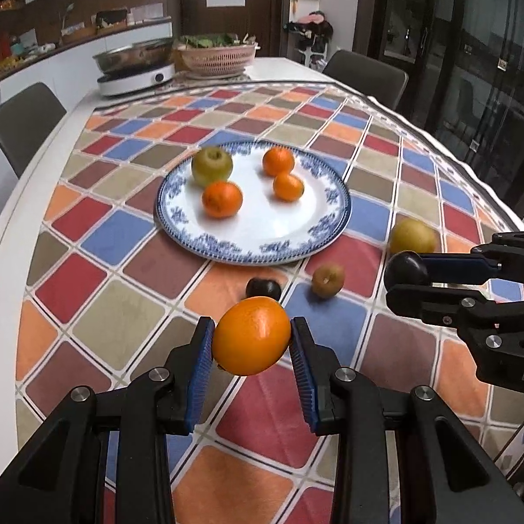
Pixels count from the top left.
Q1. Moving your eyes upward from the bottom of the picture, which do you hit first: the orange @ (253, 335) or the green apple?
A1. the orange

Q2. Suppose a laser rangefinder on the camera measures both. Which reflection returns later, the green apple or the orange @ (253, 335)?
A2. the green apple

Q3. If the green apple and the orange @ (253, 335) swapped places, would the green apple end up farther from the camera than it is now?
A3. no

